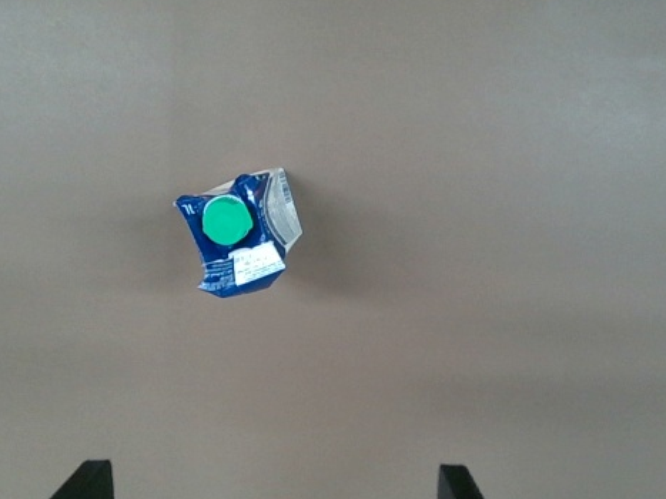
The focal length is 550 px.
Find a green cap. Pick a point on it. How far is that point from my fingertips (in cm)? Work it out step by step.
Where the fingertips would meet: pixel (281, 478), depth ≈ 16.4 cm
Green cap: pixel (226, 217), depth ≈ 37.1 cm
Ahead = object depth − fingertip depth = 37.1 − 16.4 = 20.7 cm
Right of the fingertips ≈ -5.1 cm
Down from the fingertips ≈ -10.0 cm
Total distance = √(ahead² + right² + down²) = √(20.7² + (-5.1)² + (-10.0)²) = 23.5 cm
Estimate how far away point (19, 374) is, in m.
0.609
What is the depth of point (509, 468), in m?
0.626
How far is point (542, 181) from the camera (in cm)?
55.9
